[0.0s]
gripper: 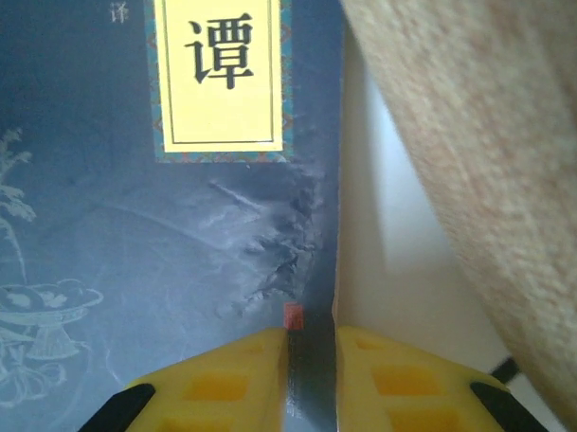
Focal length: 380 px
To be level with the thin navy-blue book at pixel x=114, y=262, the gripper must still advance 1.0 cm.
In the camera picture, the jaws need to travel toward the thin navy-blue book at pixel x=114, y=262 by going up.
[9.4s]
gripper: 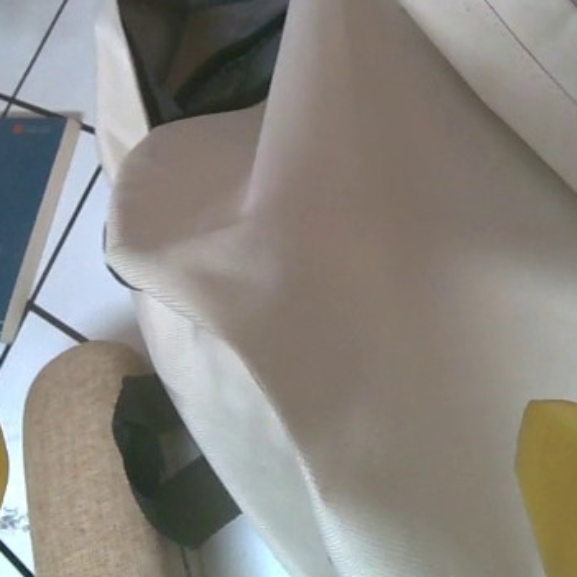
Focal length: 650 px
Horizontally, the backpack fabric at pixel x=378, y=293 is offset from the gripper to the right.
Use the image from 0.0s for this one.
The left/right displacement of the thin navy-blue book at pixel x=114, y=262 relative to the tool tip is 5.0 cm to the left.
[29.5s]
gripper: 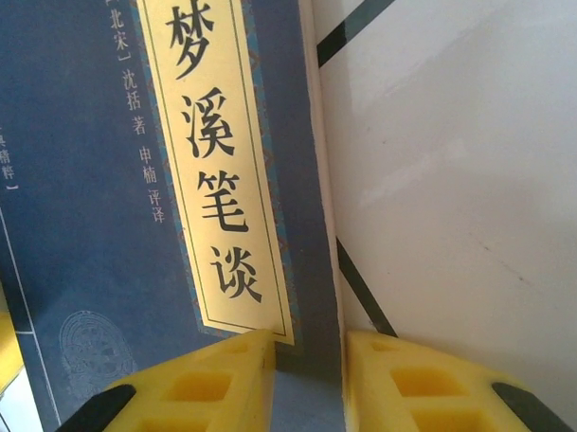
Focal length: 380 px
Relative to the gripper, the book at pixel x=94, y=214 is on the left.
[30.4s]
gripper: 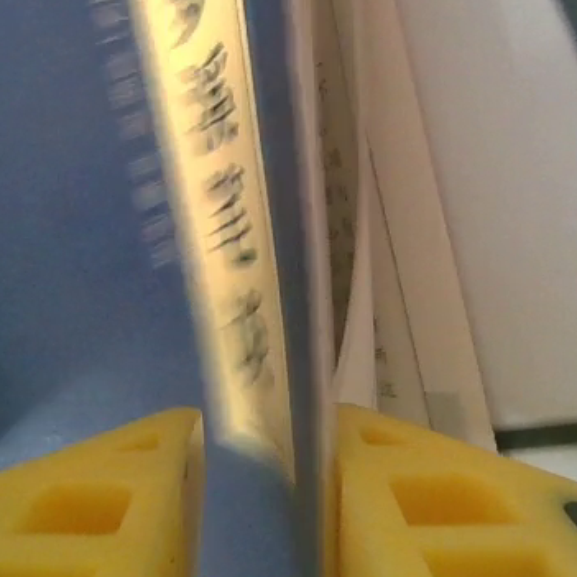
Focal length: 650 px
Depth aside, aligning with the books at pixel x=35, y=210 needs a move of 4.4 cm to the left and 1.3 cm up.
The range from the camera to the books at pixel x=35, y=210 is 12.9 cm.
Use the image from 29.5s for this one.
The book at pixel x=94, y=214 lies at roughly 10.9 cm from the camera.
